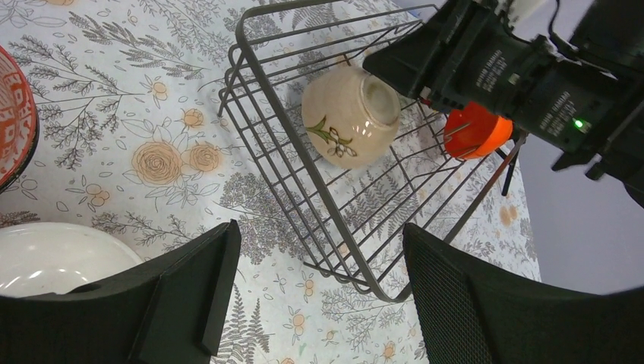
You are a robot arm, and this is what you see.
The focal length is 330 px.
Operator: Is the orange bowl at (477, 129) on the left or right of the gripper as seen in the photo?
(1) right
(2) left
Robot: 1
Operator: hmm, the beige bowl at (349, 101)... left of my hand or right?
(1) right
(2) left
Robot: 1
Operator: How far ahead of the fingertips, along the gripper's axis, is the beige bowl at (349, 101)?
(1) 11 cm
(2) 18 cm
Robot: 2
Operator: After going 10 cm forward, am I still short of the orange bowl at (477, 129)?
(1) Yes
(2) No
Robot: 1
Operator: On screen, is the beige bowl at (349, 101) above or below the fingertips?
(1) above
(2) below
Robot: 1
